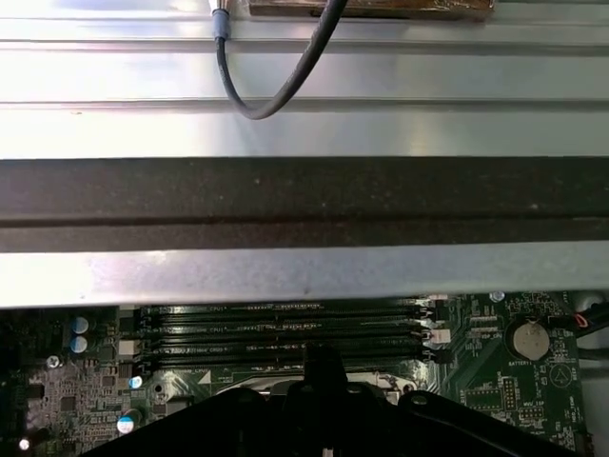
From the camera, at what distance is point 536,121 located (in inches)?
9.88

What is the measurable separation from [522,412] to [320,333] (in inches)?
4.63

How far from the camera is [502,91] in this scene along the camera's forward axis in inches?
9.92

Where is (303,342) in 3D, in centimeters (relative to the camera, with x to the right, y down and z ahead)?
(0.0, 5.5, 19.5)

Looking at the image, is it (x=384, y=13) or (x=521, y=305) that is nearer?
(x=521, y=305)

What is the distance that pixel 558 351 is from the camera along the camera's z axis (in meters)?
0.206

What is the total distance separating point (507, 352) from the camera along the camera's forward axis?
204mm

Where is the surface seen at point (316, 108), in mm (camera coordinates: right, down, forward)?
(9, -82, 243)

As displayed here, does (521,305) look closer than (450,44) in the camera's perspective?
Yes

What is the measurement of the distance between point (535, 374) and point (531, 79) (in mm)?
192

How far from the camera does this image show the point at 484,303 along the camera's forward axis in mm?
206

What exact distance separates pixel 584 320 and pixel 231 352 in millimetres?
178

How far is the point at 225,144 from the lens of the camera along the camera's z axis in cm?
23.6

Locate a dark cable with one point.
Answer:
(286,86)

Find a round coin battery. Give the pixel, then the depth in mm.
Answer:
(525,337), 199 mm

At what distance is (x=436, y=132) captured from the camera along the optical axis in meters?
0.245

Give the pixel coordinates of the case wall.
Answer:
(304, 204)

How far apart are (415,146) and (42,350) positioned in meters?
0.241

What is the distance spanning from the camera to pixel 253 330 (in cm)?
19.4

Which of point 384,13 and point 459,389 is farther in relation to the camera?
point 384,13
